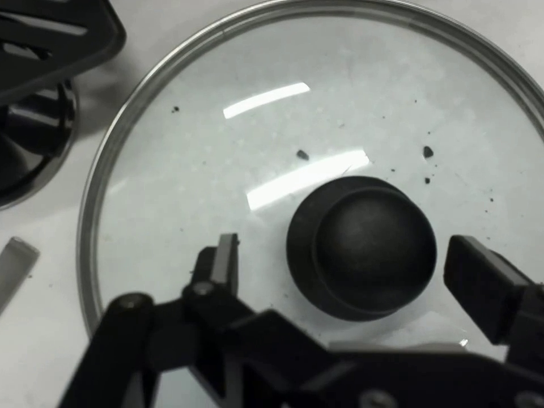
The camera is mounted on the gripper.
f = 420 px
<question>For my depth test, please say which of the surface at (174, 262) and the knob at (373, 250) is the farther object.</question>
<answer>The surface at (174, 262).</answer>
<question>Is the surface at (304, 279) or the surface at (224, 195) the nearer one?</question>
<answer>The surface at (304, 279).</answer>
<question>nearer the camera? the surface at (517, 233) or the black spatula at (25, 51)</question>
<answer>The black spatula at (25, 51).</answer>
